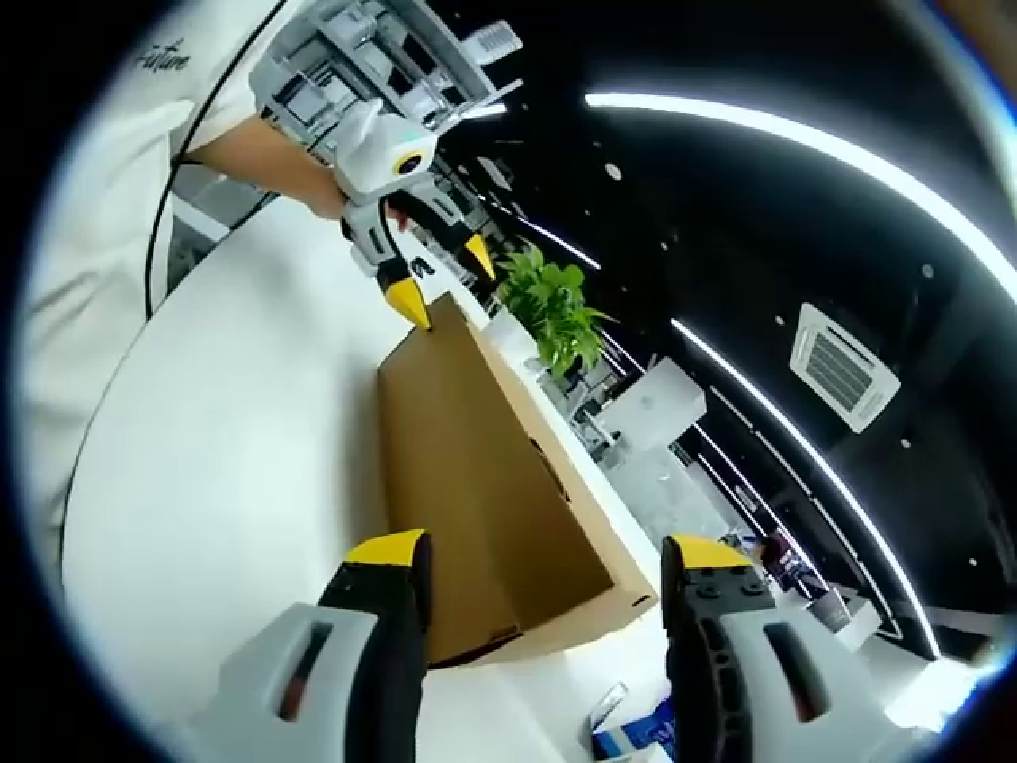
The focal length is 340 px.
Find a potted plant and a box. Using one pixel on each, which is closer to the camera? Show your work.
Potted plant: pixel (537, 293), depth: about 76.7 cm
Box: pixel (534, 579), depth: about 12.0 cm
Comparison: 12.0 < 76.7
Closer to the camera: box
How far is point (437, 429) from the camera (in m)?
0.204
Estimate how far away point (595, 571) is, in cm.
11.0
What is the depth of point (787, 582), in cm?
213.7
